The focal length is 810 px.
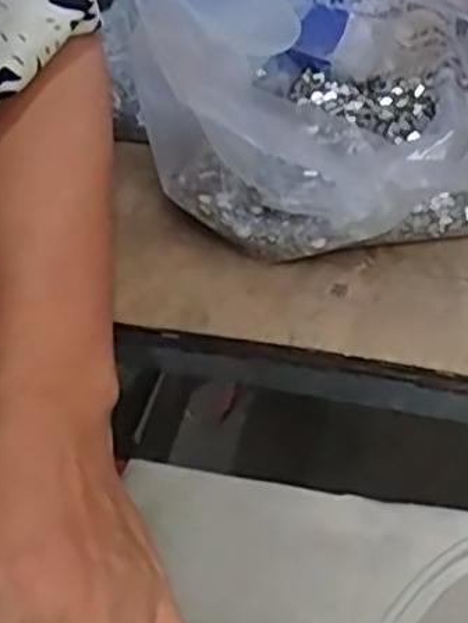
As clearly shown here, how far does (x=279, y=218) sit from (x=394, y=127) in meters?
0.083

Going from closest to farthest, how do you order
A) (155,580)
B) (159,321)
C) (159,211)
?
(155,580) < (159,321) < (159,211)

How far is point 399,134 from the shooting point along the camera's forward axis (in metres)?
0.393

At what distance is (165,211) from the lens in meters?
0.402

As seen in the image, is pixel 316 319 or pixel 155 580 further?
pixel 316 319

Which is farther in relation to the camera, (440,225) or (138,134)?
(138,134)

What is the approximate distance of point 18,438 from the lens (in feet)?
0.913

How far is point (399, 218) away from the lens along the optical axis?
36.2 cm

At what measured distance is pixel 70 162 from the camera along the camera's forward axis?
13.20 inches

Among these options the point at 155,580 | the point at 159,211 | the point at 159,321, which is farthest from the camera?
the point at 159,211

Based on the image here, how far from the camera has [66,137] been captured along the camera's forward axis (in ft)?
1.103

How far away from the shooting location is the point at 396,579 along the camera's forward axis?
0.984 ft

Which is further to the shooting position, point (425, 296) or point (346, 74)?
point (346, 74)

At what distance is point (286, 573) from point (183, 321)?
0.110 meters

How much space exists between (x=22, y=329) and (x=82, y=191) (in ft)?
0.224

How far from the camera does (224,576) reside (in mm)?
317

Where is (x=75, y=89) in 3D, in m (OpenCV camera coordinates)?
(-0.068, -0.096, 0.345)

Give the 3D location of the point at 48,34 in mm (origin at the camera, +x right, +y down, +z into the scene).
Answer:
(-74, -110, 317)

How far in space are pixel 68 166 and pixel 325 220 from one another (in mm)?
113

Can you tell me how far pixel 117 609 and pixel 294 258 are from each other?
0.553 feet

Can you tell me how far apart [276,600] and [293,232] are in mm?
151

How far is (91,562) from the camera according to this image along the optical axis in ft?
0.855

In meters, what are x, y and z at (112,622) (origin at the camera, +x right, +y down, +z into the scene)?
(-0.036, 0.092, 0.258)
